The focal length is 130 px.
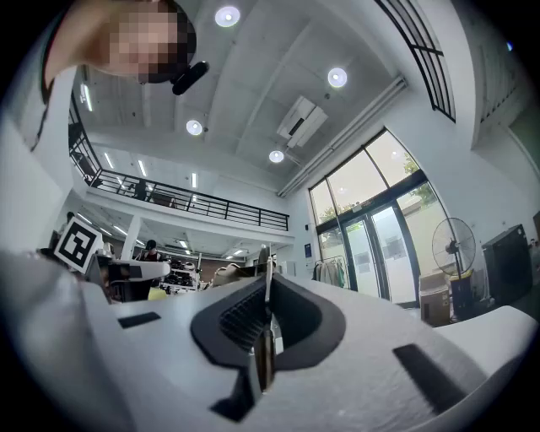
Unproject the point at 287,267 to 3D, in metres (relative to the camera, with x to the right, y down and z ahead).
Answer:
(0.628, 2.129, 4.610)

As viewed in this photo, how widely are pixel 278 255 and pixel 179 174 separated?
6.430 m

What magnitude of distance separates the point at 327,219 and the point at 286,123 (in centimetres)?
354.4

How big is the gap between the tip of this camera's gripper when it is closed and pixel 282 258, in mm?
5940

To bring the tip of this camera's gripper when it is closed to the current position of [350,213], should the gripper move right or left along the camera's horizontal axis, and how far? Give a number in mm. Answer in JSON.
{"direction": "right", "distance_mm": 2364}

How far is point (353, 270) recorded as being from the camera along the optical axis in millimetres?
2973

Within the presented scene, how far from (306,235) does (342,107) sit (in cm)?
485.2

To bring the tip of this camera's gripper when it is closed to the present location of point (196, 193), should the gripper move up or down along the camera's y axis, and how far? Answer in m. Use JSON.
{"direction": "up", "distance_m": 0.714}

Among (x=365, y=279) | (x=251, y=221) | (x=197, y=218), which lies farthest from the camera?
(x=251, y=221)

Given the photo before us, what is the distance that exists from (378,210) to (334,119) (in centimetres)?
354.1

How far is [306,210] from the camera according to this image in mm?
4873

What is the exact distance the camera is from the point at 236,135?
4.798 meters

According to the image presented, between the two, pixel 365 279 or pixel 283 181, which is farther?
pixel 283 181

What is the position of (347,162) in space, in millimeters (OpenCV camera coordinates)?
(2645, -1737, 3850)

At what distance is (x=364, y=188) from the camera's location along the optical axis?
10.522 feet

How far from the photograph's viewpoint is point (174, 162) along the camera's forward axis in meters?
4.295

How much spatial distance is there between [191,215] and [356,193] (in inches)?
199.12

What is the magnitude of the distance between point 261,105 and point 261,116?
424mm

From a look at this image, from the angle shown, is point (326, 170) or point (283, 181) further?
point (283, 181)

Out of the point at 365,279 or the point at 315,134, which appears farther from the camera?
the point at 315,134

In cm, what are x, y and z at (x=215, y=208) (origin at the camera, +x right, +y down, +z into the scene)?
(-203.8, -13.3, 445.0)

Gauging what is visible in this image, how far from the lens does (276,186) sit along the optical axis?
627.1 centimetres

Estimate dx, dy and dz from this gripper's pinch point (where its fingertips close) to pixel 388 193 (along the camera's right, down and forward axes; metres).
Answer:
(2.952, -0.524, 2.380)

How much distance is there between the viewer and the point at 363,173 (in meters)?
3.289

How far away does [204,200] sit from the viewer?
423.3 cm

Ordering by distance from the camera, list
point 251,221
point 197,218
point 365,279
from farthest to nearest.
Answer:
point 251,221 → point 197,218 → point 365,279

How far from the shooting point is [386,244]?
7.839ft
